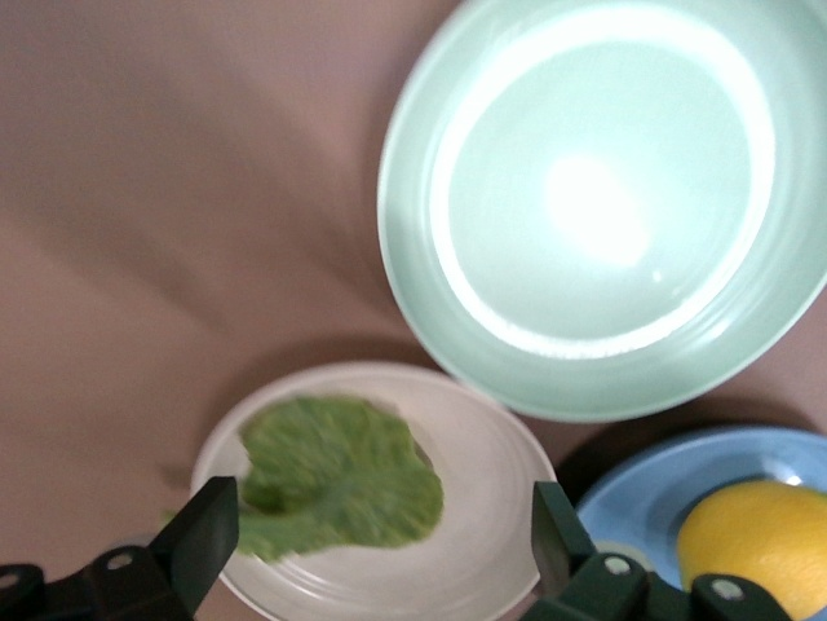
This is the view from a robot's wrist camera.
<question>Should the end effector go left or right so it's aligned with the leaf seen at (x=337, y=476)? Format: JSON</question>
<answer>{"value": "left"}</answer>
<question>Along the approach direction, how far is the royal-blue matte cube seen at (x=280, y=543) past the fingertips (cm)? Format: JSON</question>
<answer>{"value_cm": null}</answer>
